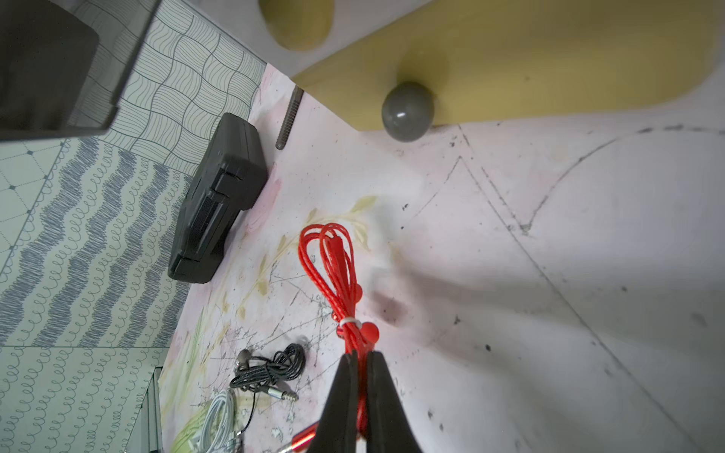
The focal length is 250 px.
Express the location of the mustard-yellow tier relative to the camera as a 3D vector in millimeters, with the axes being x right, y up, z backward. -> (69, 55, -91)
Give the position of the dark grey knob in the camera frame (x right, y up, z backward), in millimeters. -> (26, 52, -131)
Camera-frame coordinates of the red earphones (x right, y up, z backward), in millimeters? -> (-11, -21, -125)
